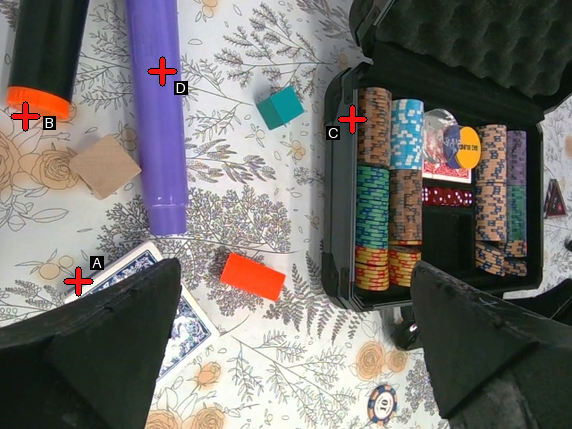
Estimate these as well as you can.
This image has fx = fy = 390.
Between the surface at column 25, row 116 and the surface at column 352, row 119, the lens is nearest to the surface at column 25, row 116.
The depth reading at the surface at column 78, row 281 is 26.0 cm.
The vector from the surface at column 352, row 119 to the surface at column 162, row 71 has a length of 15.2 cm.
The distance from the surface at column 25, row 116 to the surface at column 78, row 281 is 11.1 cm.
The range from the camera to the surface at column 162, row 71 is 26.0 cm.
